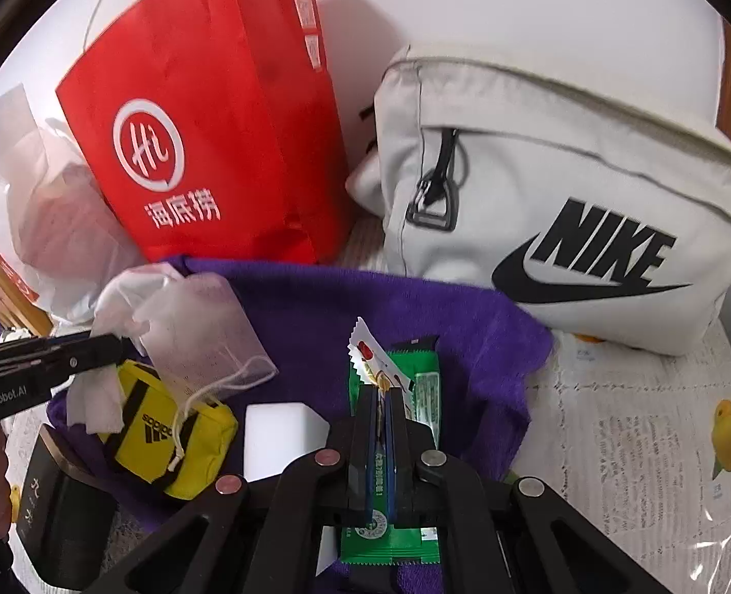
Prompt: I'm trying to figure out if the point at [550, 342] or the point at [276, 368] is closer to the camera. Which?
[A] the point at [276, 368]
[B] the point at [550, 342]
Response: B

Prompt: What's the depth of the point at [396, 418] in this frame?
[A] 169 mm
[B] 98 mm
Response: B

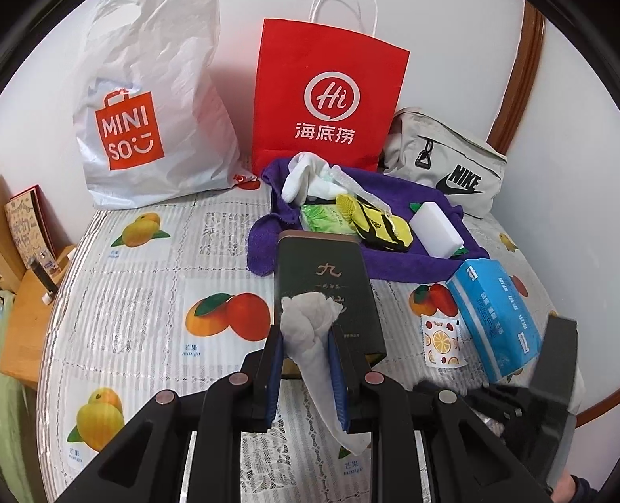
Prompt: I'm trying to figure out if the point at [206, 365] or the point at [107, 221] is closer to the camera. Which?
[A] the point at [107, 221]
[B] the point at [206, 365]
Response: B

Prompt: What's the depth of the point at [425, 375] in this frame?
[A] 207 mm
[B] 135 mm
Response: A

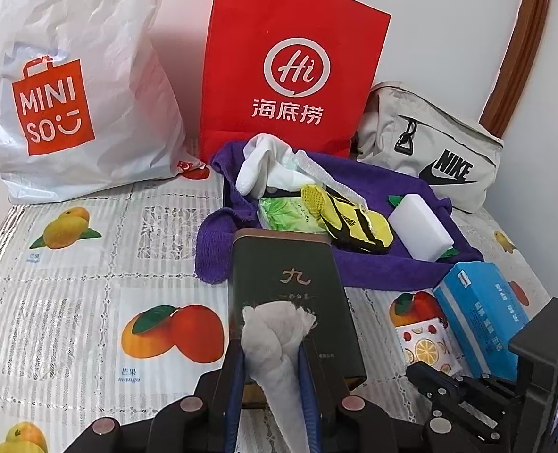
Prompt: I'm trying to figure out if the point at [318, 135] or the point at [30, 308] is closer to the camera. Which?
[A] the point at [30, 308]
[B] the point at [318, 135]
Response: A

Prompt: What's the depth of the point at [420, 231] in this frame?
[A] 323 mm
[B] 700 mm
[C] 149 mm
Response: A

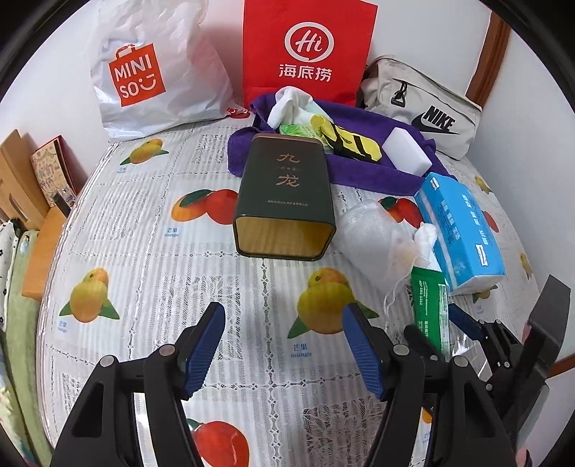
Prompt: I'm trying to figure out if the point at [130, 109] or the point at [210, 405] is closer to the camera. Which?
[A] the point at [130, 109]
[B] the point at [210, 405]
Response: B

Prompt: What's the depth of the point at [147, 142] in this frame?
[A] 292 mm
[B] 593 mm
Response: A

